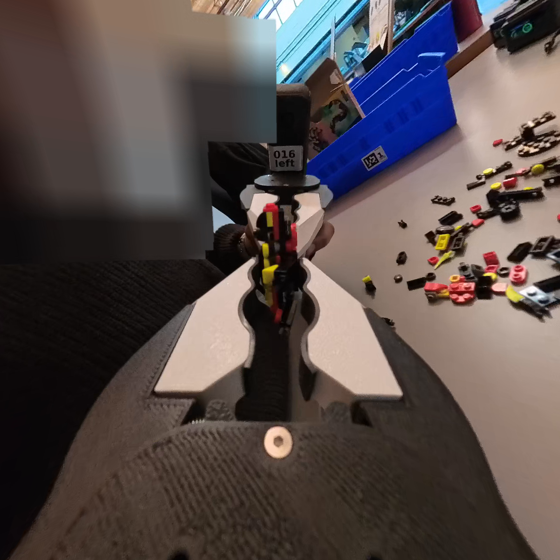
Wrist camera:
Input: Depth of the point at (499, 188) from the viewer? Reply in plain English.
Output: Maybe 23.6cm.
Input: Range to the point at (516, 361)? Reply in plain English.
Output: The point at (516, 361) sits about 13.7cm away.
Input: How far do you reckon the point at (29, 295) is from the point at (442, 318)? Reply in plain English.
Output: Approximately 28.8cm.
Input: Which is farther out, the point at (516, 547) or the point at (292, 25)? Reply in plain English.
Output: The point at (292, 25) is further.
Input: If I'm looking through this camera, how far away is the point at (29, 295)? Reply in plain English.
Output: Somewhere near 14.8cm.
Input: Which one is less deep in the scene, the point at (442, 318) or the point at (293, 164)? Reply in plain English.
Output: I'd say the point at (442, 318).
